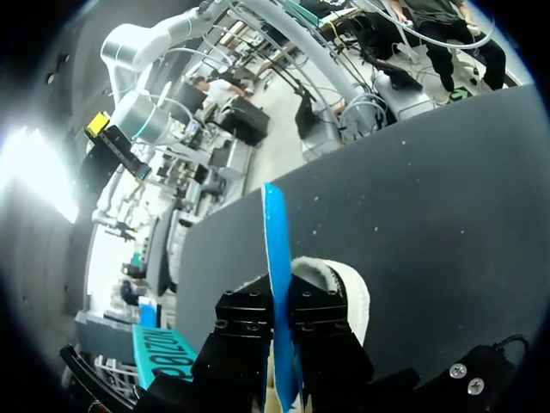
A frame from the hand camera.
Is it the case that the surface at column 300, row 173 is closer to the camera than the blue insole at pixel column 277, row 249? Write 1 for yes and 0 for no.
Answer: 0
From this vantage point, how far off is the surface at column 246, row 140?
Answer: 2060 mm
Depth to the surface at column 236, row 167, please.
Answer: 1836 mm
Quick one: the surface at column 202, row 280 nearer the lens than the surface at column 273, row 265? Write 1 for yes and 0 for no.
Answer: 0
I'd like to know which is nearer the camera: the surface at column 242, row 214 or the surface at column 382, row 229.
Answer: the surface at column 382, row 229
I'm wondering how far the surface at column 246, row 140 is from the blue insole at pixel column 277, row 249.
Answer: 2195 mm
